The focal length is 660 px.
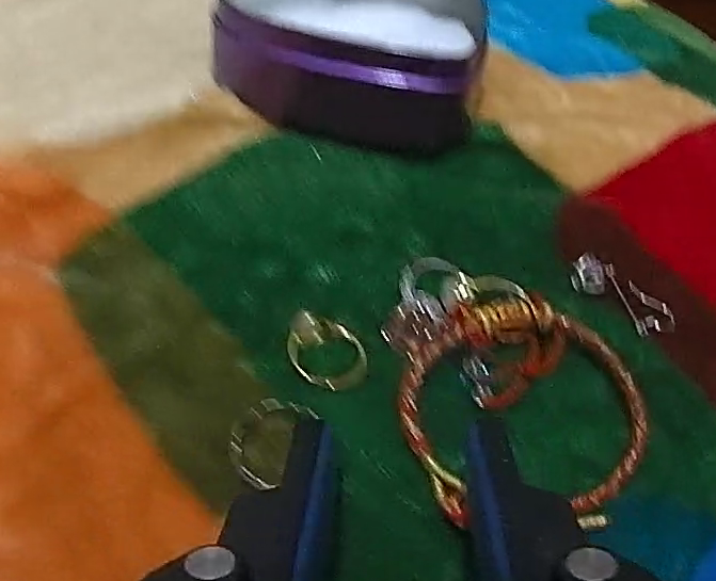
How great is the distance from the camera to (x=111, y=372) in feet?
0.457

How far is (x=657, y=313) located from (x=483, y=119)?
0.295 ft

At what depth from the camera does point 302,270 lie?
0.177 m

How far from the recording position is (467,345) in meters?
0.163

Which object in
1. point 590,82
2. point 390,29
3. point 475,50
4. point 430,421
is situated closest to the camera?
point 430,421

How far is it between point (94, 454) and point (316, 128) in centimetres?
12.6

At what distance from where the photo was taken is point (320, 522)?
9.7cm

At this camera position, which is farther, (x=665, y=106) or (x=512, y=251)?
(x=665, y=106)

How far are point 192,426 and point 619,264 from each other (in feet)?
0.427

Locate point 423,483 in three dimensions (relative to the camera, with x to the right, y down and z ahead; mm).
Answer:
(14, 42, 138)

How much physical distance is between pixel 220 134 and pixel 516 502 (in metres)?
0.154

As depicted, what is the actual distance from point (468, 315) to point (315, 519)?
0.281ft

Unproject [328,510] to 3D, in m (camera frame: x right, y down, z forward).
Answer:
(-0.005, 0.036, 0.105)

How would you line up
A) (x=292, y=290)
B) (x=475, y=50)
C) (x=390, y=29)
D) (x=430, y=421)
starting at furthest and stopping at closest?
1. (x=390, y=29)
2. (x=475, y=50)
3. (x=292, y=290)
4. (x=430, y=421)

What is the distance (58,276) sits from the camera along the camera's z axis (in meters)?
0.156

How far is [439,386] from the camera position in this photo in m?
0.155

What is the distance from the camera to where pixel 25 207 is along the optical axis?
0.176 m

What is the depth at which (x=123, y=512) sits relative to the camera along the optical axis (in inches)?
4.64

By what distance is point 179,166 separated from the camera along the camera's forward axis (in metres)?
0.196

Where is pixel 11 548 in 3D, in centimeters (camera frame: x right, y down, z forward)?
(-6.5, 4.8, 10.3)

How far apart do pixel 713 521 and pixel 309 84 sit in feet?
0.554

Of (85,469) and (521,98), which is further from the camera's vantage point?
(521,98)

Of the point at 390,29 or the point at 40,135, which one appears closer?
the point at 40,135
